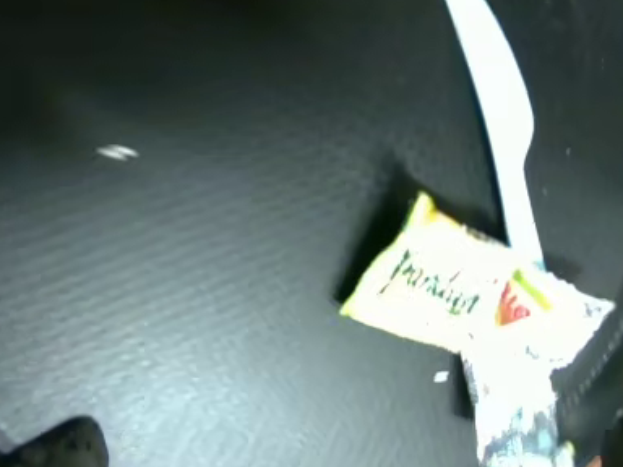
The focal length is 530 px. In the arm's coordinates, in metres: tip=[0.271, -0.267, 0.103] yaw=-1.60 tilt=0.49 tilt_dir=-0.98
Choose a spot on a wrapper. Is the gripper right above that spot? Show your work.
Wrapper: pixel (433, 279)
Going straight down, the gripper lands at: (234, 295)
Error right in the image ≈ 0.079 m
Error up in the image ≈ 0.002 m
Image right, in the arm's axes = (cos(yaw), sin(yaw)) = (cos(-1.60), sin(-1.60)) = (-0.029, -1.000)
Image up, in the arm's axes = (-sin(yaw), cos(yaw)) = (1.000, -0.029)
Move = error right × image right + error up × image up = 0.079 × (-0.029, -1.000) + 0.002 × (1.000, -0.029) = (0.000, -0.079) m
Goal = tip + move = (0.271, -0.267) + (0.000, -0.079) = (0.271, -0.346) m
Length of the move = √(0.000² + (-0.079)²) = 0.079 m
Lined up (within 0.02 m)? 0.079 ≥ 0.02, so no
